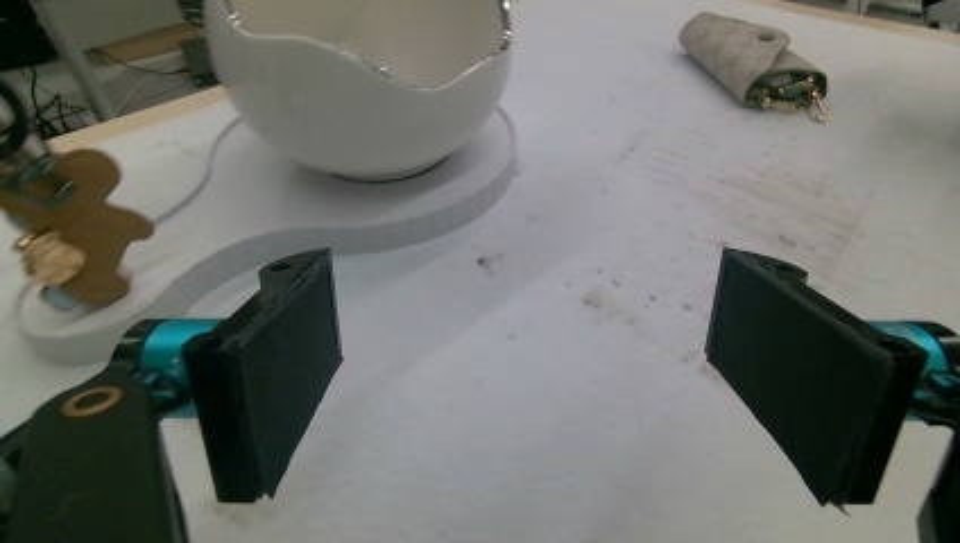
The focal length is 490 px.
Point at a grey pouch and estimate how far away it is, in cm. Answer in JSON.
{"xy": [739, 48], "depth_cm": 34.1}
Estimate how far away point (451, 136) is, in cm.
21.8
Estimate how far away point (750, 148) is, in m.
0.30
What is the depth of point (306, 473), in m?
0.15
